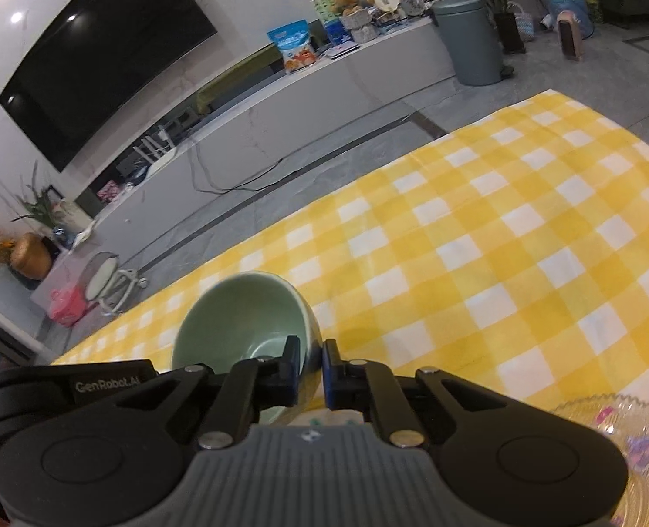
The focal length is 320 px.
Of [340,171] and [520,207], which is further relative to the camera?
[340,171]

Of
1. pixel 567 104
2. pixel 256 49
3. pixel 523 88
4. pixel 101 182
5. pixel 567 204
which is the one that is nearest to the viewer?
pixel 567 204

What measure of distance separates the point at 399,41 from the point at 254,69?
72.1 centimetres

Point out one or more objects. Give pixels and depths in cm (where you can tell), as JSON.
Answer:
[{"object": "pale green bowl", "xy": [241, 315], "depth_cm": 18.6}, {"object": "clear glass dish", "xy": [622, 444]}]

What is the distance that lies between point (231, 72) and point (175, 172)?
576 mm

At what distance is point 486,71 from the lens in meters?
1.090

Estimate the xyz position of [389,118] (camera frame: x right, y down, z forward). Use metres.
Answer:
(0.281, -0.623, 1.281)

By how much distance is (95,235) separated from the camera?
153.1cm

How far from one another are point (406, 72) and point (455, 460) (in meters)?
1.564

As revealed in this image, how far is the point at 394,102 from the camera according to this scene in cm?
136.8

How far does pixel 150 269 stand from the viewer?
4.771 feet

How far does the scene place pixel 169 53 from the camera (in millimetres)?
1165

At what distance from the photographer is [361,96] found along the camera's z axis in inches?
52.48

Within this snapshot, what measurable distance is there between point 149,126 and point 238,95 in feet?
1.676

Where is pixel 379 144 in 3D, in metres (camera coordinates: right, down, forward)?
(0.210, -0.452, 1.171)

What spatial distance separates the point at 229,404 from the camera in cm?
6.9

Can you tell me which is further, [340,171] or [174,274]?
[174,274]

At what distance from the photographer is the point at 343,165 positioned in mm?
1192
